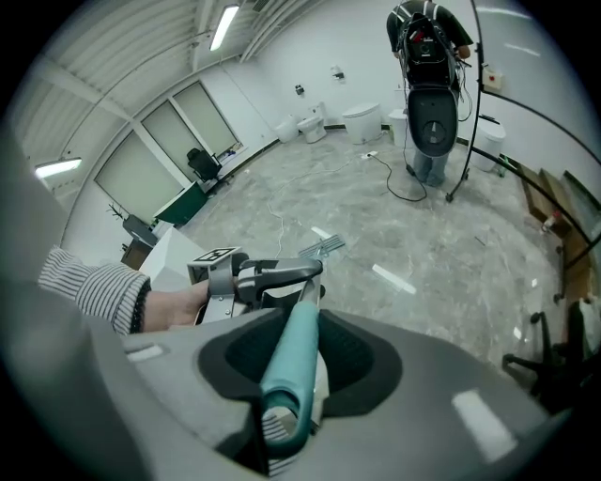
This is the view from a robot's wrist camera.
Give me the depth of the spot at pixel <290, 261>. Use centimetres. 18.1 centimetres
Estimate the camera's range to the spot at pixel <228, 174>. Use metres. 3.301 metres
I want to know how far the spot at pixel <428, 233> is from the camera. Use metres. 0.768 metres
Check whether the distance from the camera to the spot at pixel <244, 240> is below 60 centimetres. No
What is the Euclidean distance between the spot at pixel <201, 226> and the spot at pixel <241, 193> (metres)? 0.945 metres
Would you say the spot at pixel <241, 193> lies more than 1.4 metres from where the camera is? Yes
